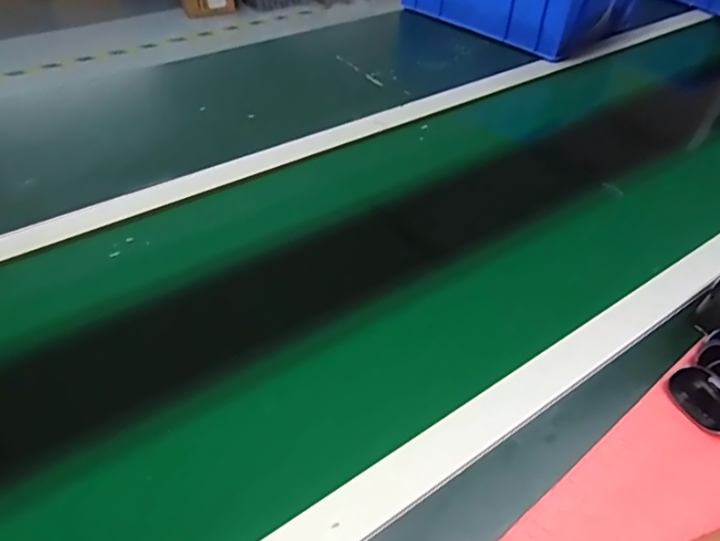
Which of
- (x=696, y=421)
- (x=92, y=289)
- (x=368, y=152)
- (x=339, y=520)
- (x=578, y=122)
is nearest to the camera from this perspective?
(x=339, y=520)

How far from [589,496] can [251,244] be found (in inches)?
17.58

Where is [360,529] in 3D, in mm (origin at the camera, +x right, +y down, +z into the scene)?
(0, 185, 371)

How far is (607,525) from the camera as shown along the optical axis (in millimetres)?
378

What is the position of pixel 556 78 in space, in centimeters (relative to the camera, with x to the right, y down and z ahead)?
(38.8, -38.1, 106.2)

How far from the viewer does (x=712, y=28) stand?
1.285 m

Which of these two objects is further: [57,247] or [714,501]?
[57,247]

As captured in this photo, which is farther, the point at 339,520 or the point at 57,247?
the point at 57,247

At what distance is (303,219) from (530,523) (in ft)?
1.468

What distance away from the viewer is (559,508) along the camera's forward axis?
38.5 cm

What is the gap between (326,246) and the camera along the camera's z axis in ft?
2.316

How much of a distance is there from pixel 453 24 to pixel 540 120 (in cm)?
26.5

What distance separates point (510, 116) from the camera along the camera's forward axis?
104.4cm

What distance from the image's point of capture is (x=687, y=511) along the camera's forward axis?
1.278ft

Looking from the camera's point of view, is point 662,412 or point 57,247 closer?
point 662,412

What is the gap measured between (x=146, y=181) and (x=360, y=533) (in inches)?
20.71

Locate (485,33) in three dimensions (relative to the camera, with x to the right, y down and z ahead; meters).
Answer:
(0.243, -0.460, 1.040)

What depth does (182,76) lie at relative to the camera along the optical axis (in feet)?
2.556

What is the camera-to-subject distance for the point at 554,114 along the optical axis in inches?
44.49

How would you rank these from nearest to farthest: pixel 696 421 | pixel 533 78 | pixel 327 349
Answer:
pixel 696 421 → pixel 327 349 → pixel 533 78

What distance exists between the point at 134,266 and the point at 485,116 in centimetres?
70.1

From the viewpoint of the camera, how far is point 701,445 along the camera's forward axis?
0.429m

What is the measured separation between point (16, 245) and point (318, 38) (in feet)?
2.869
